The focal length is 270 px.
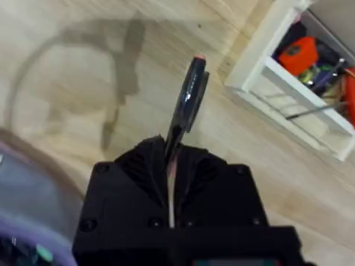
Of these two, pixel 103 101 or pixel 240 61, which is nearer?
pixel 103 101

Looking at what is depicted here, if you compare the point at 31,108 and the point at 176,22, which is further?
the point at 176,22

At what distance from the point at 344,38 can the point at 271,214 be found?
245 millimetres

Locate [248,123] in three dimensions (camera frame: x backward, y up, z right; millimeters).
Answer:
(-339, 13, 89)

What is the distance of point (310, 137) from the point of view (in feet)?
1.196

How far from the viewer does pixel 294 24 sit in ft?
0.941

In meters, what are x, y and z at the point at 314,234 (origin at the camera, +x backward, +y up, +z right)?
(-0.433, -0.160, 0.215)

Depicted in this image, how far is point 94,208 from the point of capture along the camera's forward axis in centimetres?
12.1

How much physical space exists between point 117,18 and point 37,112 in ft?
0.398

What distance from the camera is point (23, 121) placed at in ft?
0.850

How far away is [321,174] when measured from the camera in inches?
15.84

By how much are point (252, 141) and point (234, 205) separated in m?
0.234

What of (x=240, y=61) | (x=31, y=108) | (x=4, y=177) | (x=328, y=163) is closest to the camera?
(x=4, y=177)

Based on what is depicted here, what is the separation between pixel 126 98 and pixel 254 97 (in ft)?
0.488

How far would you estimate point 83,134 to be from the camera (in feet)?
0.920

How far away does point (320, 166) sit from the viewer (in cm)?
39.8

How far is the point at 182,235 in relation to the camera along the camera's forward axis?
0.101 m
